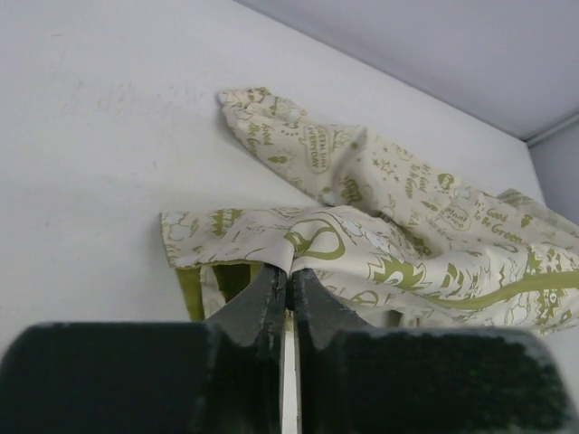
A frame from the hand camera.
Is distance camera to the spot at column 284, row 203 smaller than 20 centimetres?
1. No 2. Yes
1
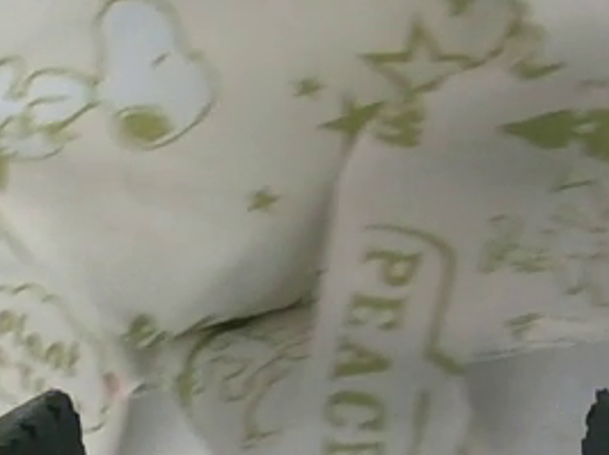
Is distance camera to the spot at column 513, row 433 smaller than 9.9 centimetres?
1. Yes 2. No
2
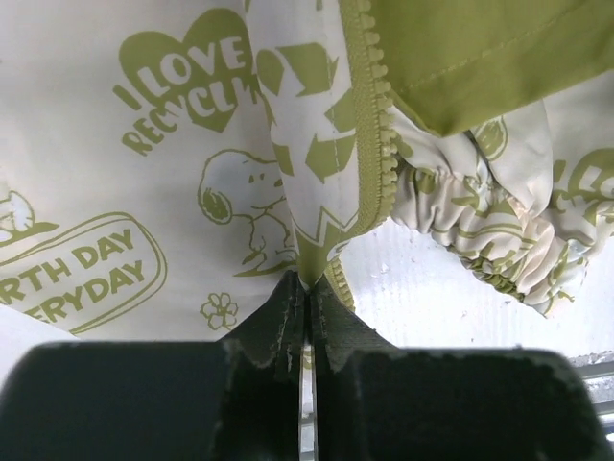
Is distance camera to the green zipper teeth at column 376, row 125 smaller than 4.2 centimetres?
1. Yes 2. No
2
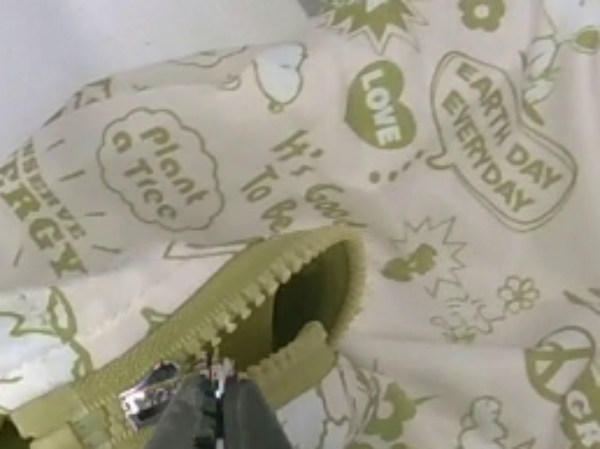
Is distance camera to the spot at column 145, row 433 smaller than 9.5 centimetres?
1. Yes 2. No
2
